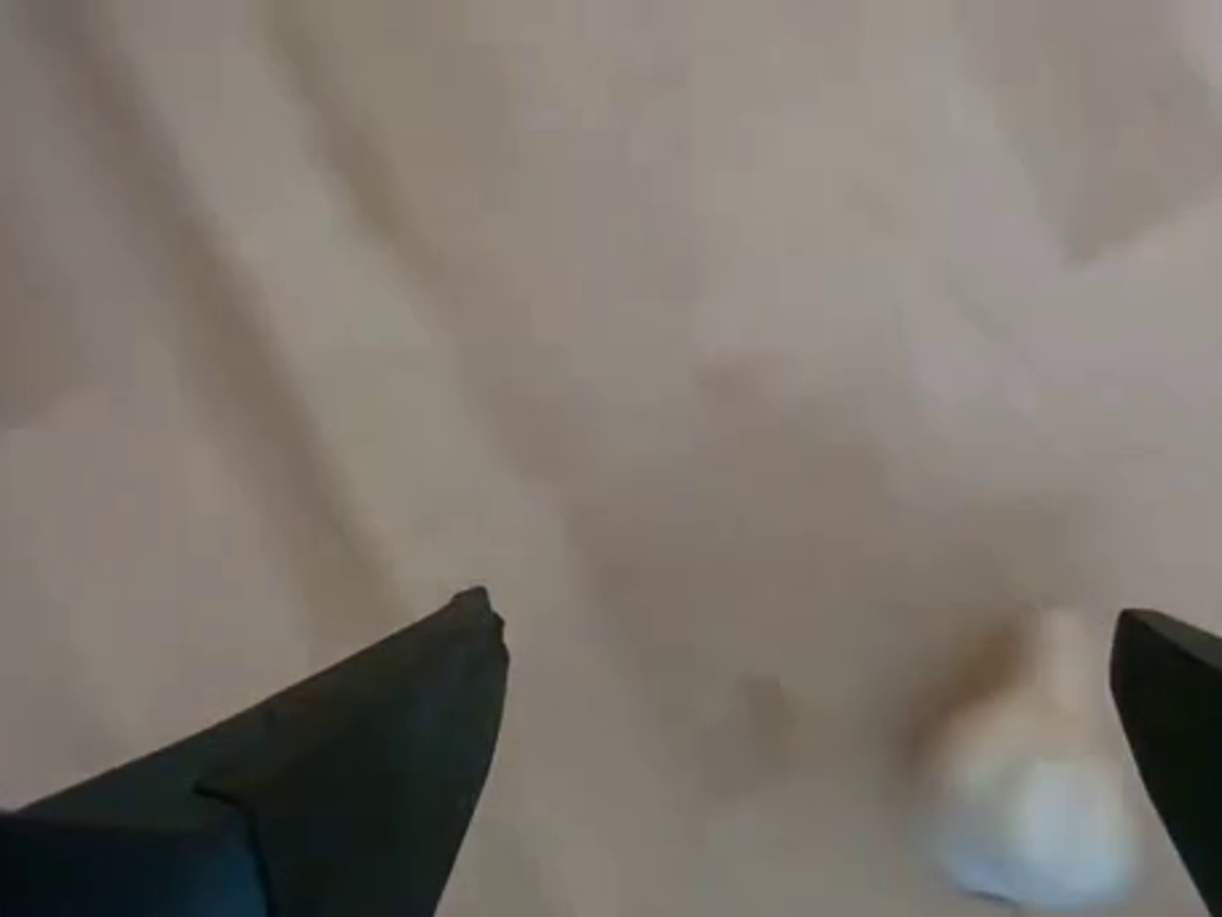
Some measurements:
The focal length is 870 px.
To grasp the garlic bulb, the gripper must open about 4 cm.
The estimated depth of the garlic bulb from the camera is 18 cm.
